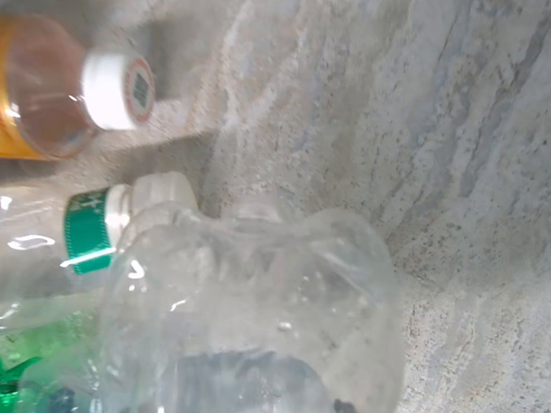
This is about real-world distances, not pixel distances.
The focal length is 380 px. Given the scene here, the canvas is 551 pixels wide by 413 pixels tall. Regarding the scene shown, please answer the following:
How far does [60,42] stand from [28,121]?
0.114 ft

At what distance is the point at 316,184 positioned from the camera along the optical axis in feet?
0.572

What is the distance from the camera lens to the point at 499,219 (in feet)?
0.539

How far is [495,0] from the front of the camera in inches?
6.49

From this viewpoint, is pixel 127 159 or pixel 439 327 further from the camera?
pixel 127 159

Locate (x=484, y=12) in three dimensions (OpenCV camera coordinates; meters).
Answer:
(0.084, -0.074, 0.165)

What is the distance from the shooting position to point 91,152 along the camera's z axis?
0.190m

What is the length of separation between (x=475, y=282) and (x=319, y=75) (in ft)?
0.343

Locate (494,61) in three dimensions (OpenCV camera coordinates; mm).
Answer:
(87, -55, 165)

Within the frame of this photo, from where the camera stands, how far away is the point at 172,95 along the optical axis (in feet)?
0.604

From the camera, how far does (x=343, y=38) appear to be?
0.568ft

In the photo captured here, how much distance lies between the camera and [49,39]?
0.147 metres

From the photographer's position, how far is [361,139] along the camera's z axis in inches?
6.76

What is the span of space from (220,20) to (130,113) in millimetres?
66

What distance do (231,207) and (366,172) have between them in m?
0.062

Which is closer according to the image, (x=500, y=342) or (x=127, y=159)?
(x=500, y=342)

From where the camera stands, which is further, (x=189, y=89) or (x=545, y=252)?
(x=189, y=89)

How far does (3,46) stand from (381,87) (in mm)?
152

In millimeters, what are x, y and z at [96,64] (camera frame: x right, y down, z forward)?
(-70, -52, 142)

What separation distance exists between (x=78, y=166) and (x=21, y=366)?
0.097m

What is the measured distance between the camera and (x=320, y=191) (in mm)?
174
